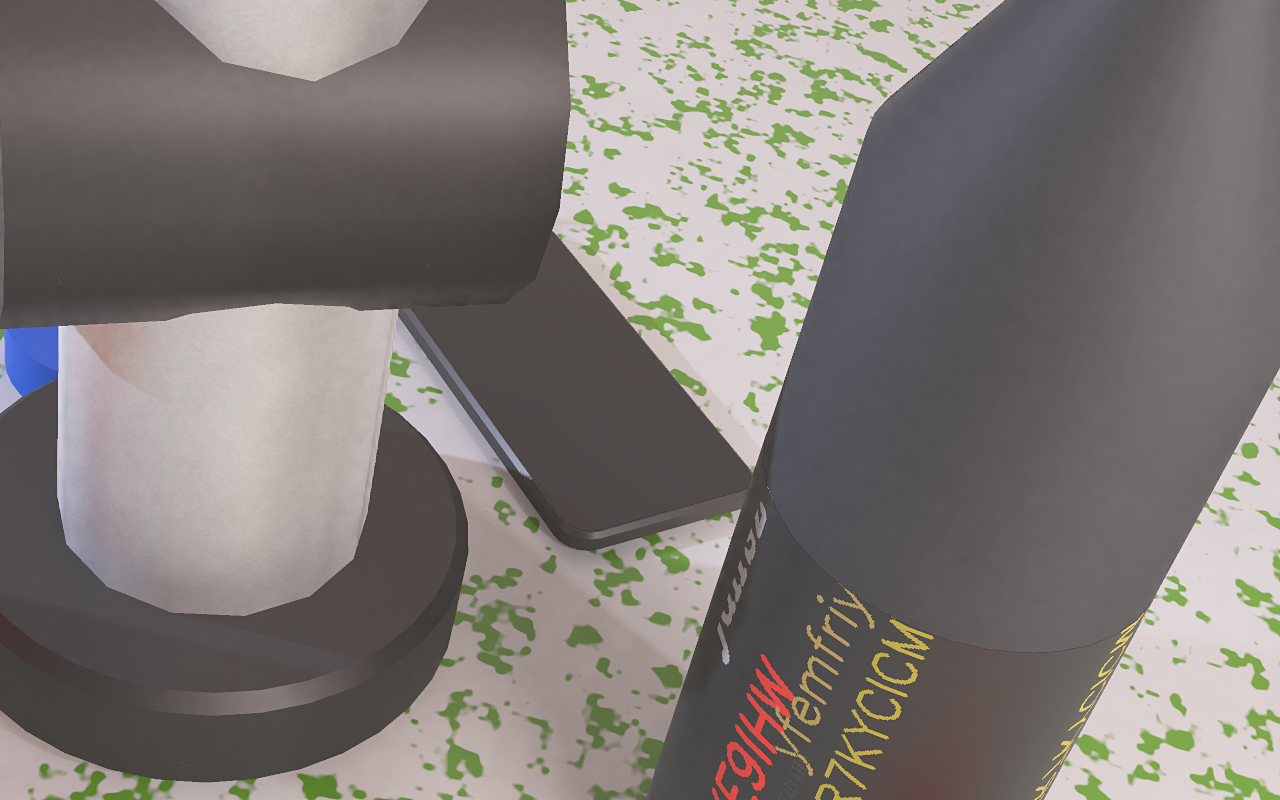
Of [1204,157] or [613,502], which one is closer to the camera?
[1204,157]

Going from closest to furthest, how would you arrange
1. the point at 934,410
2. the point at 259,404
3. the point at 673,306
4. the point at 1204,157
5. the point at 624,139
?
the point at 1204,157 < the point at 934,410 < the point at 259,404 < the point at 673,306 < the point at 624,139

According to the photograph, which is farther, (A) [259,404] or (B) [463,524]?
(B) [463,524]

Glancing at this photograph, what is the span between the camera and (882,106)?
1.167ft

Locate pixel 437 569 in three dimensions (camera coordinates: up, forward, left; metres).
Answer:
(-0.047, 0.518, 0.056)

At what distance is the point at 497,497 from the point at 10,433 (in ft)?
0.494

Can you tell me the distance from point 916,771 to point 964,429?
9.0cm

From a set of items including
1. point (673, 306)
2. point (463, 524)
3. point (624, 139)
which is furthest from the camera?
point (624, 139)

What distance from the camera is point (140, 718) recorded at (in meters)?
0.469

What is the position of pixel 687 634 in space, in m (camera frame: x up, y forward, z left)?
(-0.071, 0.567, -0.014)

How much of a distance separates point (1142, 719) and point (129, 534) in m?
0.310

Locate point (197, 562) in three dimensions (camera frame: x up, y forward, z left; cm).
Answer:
(-4.1, 47.6, 11.2)

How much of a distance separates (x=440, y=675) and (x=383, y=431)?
75mm

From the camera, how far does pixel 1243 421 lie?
34.5cm

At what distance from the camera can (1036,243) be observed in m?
0.316

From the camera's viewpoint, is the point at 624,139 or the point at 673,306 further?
the point at 624,139

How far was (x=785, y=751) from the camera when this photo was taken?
1.315 ft

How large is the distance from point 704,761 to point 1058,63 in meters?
0.187

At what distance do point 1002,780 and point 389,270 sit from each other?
17.3 centimetres

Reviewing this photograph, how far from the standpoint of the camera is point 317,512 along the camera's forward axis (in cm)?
48.0

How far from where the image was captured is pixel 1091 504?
1.117ft

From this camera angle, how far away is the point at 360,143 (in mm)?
393

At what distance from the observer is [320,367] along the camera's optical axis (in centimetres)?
44.6
